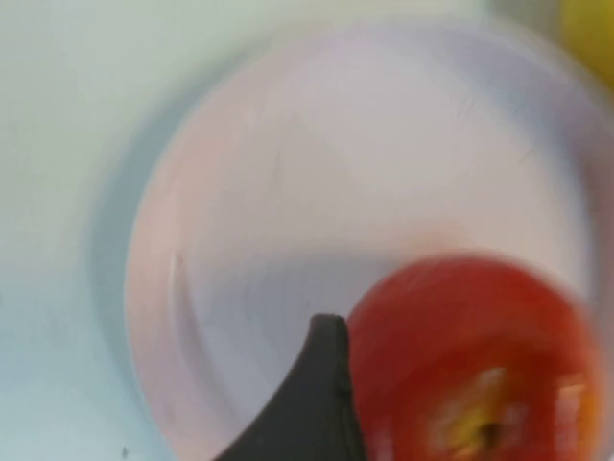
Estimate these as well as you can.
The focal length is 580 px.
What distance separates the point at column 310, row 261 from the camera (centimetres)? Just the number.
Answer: 21.8
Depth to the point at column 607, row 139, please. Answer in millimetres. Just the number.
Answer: 190
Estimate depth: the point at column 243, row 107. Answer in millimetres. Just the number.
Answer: 202
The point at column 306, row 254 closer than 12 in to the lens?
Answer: yep
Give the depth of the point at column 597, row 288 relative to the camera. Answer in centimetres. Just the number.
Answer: 20.2
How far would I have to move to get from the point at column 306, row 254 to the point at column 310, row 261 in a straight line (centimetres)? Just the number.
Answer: 0.3
